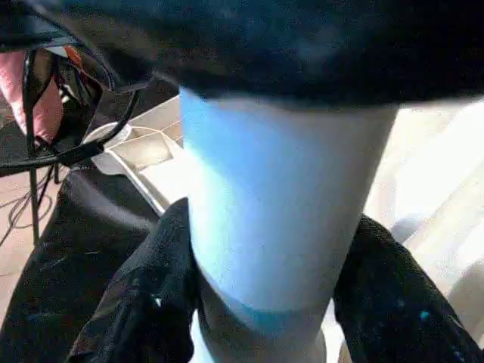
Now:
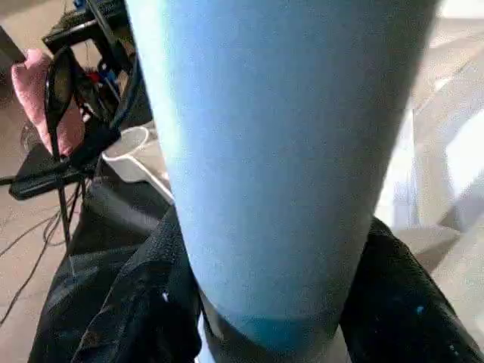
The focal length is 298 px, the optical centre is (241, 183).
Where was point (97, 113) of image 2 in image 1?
[77, 95]
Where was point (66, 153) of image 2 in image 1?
[41, 134]
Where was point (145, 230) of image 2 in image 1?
[120, 224]
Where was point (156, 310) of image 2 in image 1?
on the gripper
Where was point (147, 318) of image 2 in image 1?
on the gripper
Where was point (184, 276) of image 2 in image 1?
on the gripper
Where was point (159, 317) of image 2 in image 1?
on the gripper
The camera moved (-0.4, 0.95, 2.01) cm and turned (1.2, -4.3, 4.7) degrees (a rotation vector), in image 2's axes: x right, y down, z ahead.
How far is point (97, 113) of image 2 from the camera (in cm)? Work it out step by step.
In image 1: (77, 95)
Lens distortion: small
With the camera's turn undone = (77, 95) rotated by (-1.2, 4.3, -4.7) degrees = (100, 117)
Disparity in y = 117 − 113 = 4 px, too small to triangulate
Estimated depth ≈ 87.2 cm
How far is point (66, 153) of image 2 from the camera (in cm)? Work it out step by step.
In image 1: (41, 134)
Lens distortion: small
With the camera's turn undone = (41, 134) rotated by (-1.2, 4.3, -4.7) degrees = (70, 157)
Disparity in x = 70 − 66 = 4 px, too small to triangulate
Estimated depth ≈ 75.0 cm
